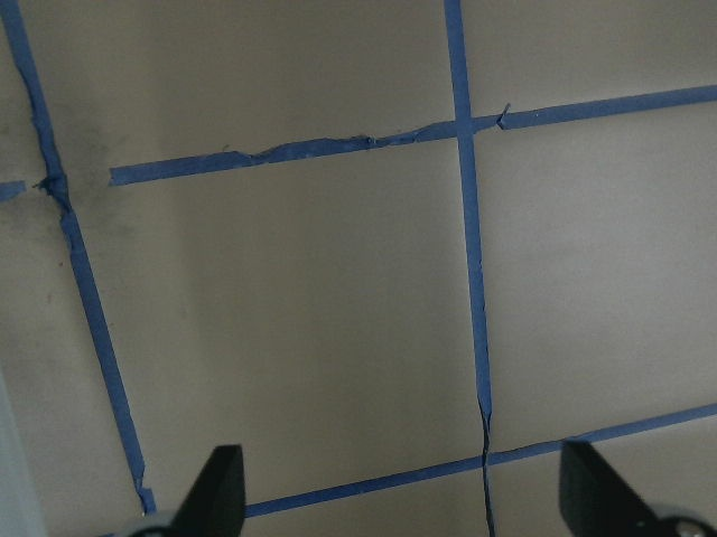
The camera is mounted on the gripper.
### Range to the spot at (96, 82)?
11.2 in

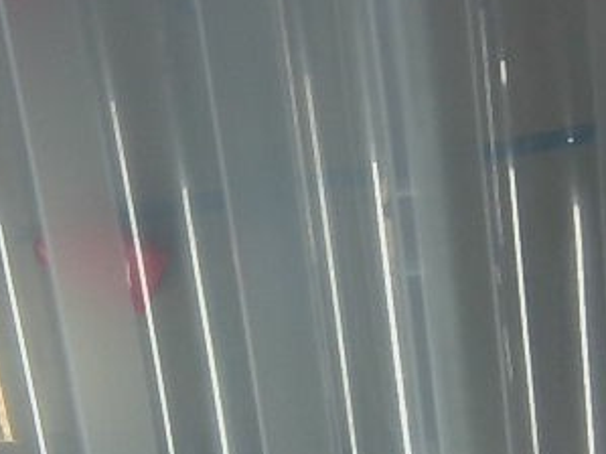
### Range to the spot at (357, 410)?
13.0 in

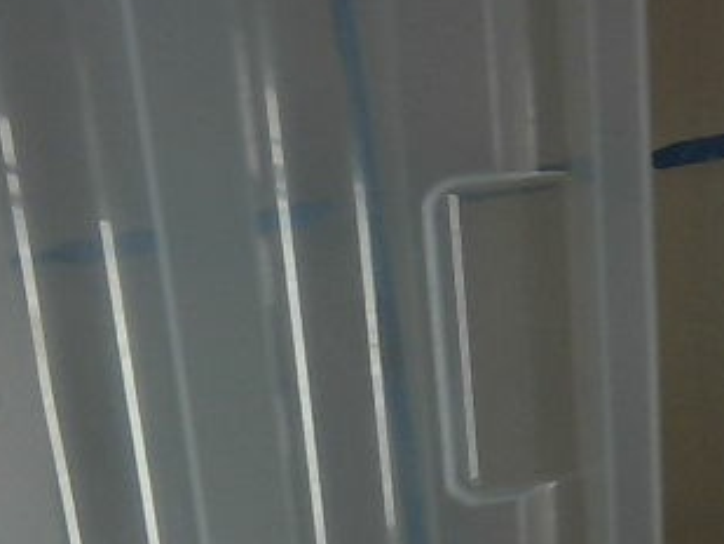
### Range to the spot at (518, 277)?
18.2 in

